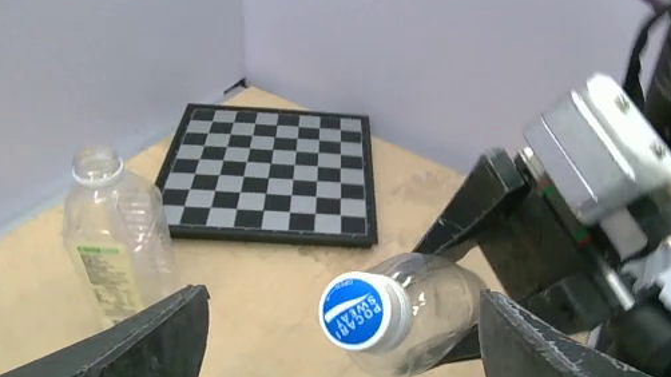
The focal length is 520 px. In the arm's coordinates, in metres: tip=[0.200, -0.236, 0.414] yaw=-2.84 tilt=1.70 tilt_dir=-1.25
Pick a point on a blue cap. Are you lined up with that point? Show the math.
Blue cap: pixel (358, 310)
Spot straight below the gripper: below the image
Offset right in the image ≈ 0.009 m
Offset up in the image ≈ 0.025 m
Image right, in the arm's axes = (cos(yaw), sin(yaw)) = (cos(-2.84), sin(-2.84)) = (-0.955, -0.297)
Image up, in the arm's axes = (-sin(yaw), cos(yaw)) = (0.297, -0.955)
Move = offset right × image right + offset up × image up = 0.009 × (-0.955, -0.297) + 0.025 × (0.297, -0.955) = (-0.001, -0.027) m
New position = tip + move = (0.200, -0.236) + (-0.001, -0.027) = (0.199, -0.263) m
Distance to move = √((-0.001)² + (-0.027)²) = 0.027 m
Lined up (within 0.02 m)? 0.027 ≥ 0.02, so no
